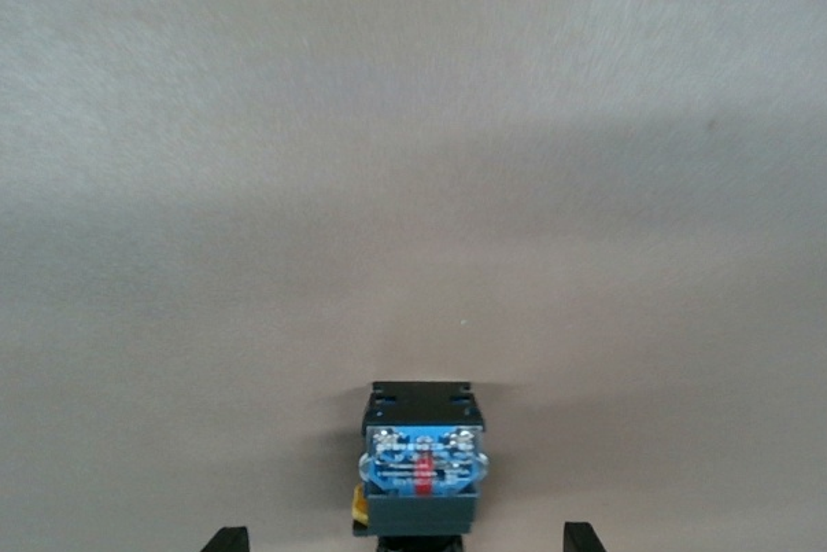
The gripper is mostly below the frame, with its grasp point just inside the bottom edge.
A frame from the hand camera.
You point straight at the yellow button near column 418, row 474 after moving 0.1 inches to the right and 1.0 inches up.
